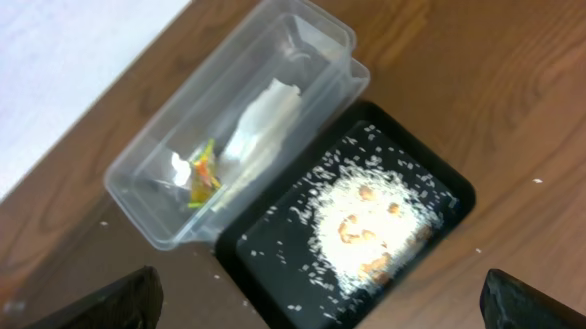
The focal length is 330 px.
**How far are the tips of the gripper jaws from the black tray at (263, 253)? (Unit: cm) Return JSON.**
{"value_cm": 33.8}

